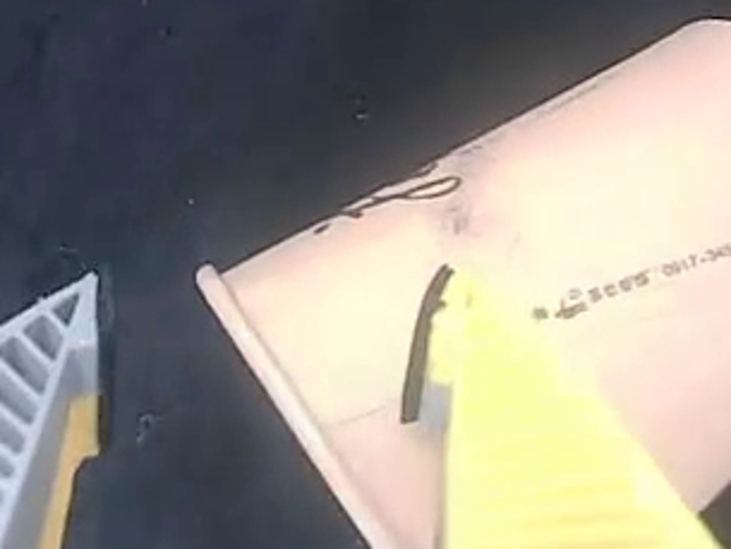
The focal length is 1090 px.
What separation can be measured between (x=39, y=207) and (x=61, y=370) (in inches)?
3.02

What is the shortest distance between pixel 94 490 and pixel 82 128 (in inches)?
2.55

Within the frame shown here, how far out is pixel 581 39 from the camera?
18.7cm

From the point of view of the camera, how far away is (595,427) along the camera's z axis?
0.109 meters

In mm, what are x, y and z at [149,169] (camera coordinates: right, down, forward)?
(-36, -18, 182)

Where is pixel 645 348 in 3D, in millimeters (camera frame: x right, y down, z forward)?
(35, 9, 144)

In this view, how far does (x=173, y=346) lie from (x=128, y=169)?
0.032m

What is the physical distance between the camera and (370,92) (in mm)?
183

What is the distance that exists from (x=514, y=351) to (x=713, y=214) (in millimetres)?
42

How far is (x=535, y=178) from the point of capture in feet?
0.489

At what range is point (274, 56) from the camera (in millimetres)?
179

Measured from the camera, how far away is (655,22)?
0.189 m

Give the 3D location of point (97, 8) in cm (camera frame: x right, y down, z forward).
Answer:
(-4.4, -4.4, 17.3)

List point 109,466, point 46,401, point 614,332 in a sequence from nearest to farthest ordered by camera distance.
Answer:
point 46,401 < point 614,332 < point 109,466

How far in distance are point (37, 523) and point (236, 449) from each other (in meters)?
0.096

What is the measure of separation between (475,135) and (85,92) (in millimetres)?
67

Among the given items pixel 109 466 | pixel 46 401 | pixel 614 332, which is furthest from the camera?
pixel 109 466

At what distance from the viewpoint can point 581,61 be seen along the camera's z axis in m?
0.188

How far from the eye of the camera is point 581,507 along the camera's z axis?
99mm

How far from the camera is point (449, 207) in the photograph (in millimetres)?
148

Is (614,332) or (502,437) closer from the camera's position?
(502,437)

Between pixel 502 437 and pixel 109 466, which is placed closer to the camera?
pixel 502 437
